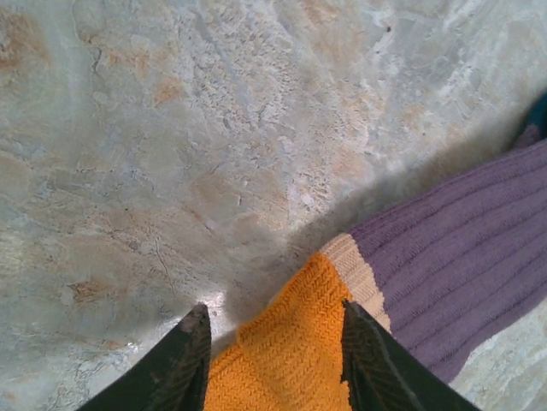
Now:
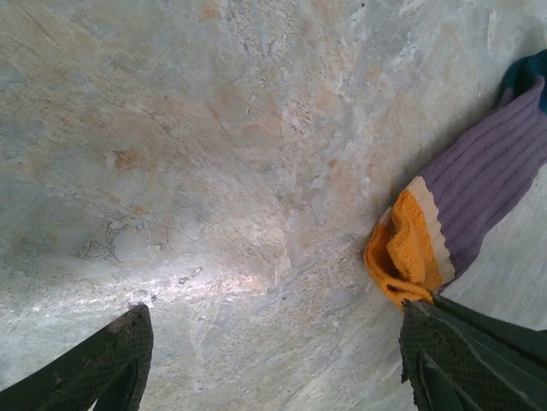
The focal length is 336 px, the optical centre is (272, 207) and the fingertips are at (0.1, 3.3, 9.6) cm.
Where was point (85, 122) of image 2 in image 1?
[27, 261]
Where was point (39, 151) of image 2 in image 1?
out of view
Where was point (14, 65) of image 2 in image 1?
out of view
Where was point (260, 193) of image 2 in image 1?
[269, 294]
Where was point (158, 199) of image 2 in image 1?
[136, 327]
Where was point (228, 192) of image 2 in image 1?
[226, 301]
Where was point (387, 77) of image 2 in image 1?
[433, 114]
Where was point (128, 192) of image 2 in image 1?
[96, 327]
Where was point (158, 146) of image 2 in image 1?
[126, 268]
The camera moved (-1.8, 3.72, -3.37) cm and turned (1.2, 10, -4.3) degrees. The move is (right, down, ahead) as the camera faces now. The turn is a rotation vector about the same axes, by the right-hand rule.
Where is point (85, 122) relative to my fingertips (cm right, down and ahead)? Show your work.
Same point in image 1: (27, 261)
Lens distortion: small
With the camera's turn undone = (27, 261) rotated by (-1.2, -10, 4.3) degrees = (-83, 254)
Disparity in x = -83 - 85 = -168 px
Pixels from centre = -83 - 272 = -355 px
Depth = (focal length * move right - pixels from centre * move ahead) / disparity = (336 * (-1.8) - (-355) * (-3.37)) / (-168) = (-604.8 - 1196.35) / (-168) = -1801.15 / (-168) = 10.7 cm
Right of the camera = (x - centre x) * depth / focal length = (85 - 272) * 10.7 / 336 = -6.0 cm
Down from the camera = (y - centre y) * depth / focal length = (122 - 207) * 10.7 / 336 = -2.7 cm
Offset = (right, down, depth) - fingertips = (-6.0, -2.7, 10.7) - (0.1, 3.3, 9.6) = (-6.1, -6.0, 1.1) cm
Between the fingers? no
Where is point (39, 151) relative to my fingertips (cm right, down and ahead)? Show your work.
Same point in image 1: out of view, so can't triangulate
Depth ≈ 10.2 cm
Right of the camera = (x - centre x) * depth / focal length = (39 - 272) * 10.2 / 336 = -7.1 cm
Down from the camera = (y - centre y) * depth / focal length = (151 - 207) * 10.2 / 336 = -1.7 cm
Offset = (right, down, depth) - fingertips = (-7.1, -1.7, 10.2) - (0.1, 3.3, 9.6) = (-7.2, -5.0, 0.6) cm
Between the fingers? no
